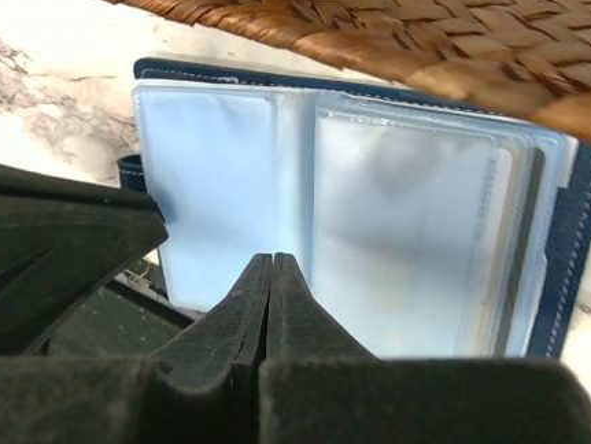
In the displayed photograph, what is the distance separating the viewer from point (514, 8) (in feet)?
0.327

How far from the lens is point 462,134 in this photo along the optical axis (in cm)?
14.2

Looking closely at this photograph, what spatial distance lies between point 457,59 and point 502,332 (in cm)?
10.9

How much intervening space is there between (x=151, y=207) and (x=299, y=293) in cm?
9.7

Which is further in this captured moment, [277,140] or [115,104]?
[115,104]

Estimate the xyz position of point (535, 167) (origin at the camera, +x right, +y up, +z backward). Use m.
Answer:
(0.062, 0.014, -0.139)

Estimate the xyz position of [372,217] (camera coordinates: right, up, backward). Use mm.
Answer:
(23, 2, -165)

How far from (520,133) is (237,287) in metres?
0.082

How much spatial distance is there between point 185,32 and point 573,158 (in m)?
0.130

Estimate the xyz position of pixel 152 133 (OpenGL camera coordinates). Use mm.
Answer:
(-50, 31, -188)

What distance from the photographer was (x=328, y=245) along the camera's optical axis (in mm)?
177

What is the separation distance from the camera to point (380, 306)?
17.7 cm

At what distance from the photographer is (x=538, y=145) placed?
13.6 centimetres

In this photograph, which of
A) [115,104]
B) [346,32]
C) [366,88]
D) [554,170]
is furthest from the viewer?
[115,104]

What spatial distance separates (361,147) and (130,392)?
130 millimetres

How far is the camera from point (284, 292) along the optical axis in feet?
0.367

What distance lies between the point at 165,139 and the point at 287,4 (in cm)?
10.6

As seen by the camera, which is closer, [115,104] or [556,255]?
[556,255]

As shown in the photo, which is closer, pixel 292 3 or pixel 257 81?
pixel 292 3

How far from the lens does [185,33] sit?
185mm

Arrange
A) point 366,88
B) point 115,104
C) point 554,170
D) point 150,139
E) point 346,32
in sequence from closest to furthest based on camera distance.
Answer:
point 346,32 → point 554,170 → point 366,88 → point 150,139 → point 115,104

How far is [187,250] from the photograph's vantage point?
207 millimetres

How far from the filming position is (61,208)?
0.538ft
